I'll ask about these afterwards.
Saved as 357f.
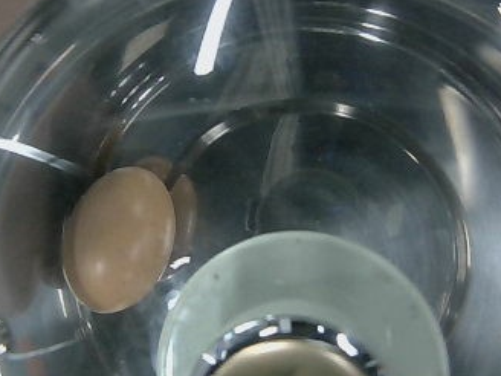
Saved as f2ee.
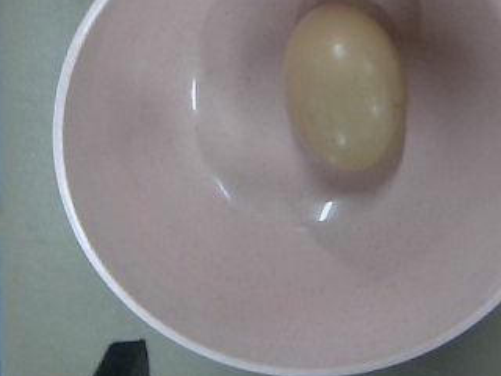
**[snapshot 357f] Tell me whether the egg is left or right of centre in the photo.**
Left

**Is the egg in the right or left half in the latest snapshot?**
Right

